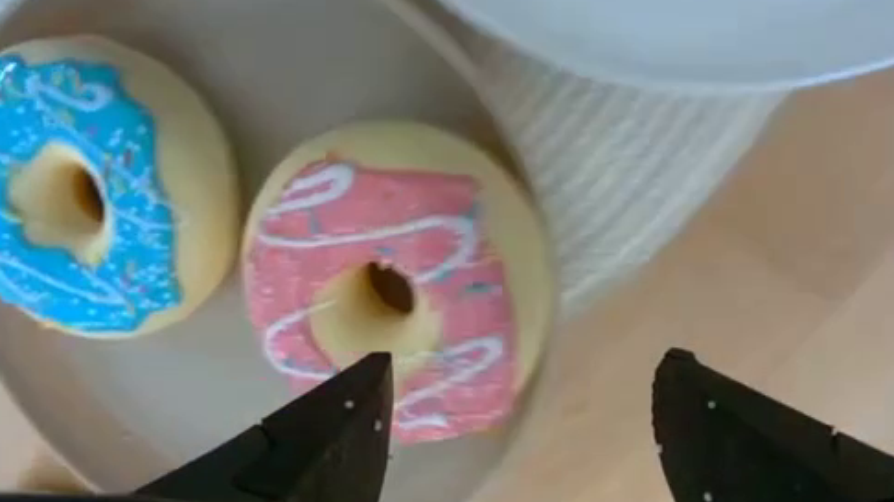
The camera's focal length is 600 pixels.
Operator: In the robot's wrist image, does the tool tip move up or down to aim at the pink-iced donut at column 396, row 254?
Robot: up
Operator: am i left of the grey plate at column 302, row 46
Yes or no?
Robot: no
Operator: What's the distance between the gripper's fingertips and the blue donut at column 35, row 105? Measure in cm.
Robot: 13.5 cm
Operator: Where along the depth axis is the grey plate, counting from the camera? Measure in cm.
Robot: 15.8 cm
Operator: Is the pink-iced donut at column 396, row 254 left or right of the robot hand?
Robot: left
